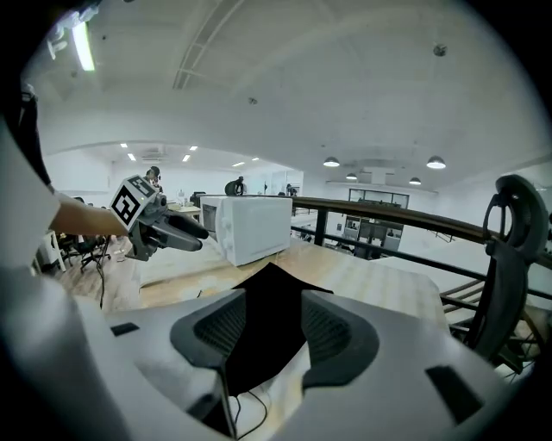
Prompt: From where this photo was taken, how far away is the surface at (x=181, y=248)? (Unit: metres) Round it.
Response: 0.2 m

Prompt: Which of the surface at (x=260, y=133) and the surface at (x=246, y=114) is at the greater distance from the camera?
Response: The surface at (x=260, y=133)

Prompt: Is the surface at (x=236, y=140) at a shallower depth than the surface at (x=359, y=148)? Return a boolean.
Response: True

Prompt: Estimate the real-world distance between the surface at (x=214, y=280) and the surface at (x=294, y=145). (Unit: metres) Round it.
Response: 4.5 m

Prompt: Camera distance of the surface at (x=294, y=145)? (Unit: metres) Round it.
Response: 3.8 m

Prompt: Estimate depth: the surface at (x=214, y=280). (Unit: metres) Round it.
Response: 0.4 m

